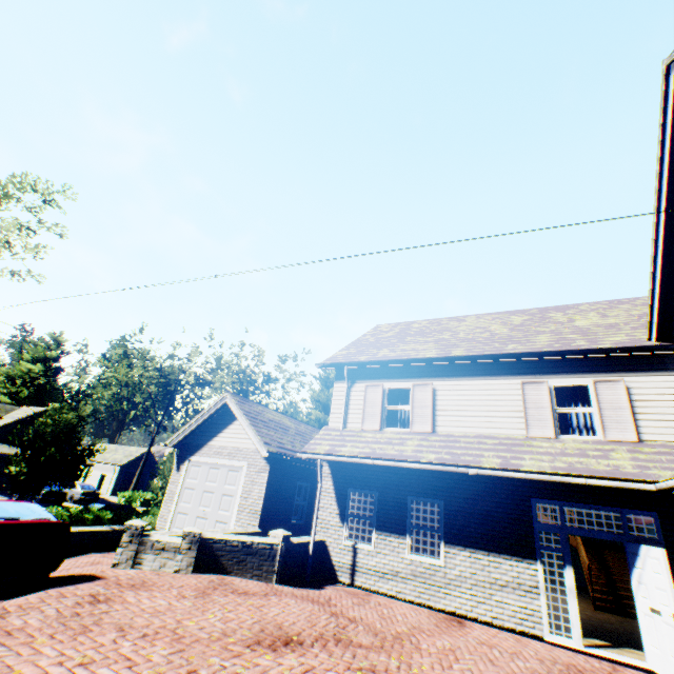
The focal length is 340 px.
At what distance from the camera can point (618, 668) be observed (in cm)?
687

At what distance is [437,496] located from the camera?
9.86 m

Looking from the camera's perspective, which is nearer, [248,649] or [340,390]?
[248,649]

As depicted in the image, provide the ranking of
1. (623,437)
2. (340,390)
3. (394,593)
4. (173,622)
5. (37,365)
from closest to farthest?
(173,622), (623,437), (394,593), (340,390), (37,365)

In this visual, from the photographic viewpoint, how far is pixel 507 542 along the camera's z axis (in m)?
8.70

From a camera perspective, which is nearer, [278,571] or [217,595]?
[217,595]

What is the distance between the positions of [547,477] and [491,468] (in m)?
1.20

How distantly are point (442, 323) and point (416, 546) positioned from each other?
389 inches

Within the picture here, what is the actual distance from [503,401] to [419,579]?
18.1 ft

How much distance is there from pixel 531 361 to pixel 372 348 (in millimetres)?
6000

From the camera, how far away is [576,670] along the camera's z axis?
21.0 ft

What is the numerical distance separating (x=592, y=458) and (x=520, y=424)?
186cm

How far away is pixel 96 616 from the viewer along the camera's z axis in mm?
5191

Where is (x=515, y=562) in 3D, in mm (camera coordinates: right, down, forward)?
(4482, 5671, 8461)

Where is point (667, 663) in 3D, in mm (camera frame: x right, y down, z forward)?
(6268, 6208, 6398)

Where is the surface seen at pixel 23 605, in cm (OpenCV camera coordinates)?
(-490, 419, 527)

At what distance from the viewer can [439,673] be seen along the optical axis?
17.4 feet

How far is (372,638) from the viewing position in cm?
621

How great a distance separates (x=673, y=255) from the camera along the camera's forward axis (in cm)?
820

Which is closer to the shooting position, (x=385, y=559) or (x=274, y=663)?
(x=274, y=663)

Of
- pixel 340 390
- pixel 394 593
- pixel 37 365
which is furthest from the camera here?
pixel 37 365

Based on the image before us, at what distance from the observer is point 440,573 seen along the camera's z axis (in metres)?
9.05

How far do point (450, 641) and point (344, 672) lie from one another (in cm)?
328
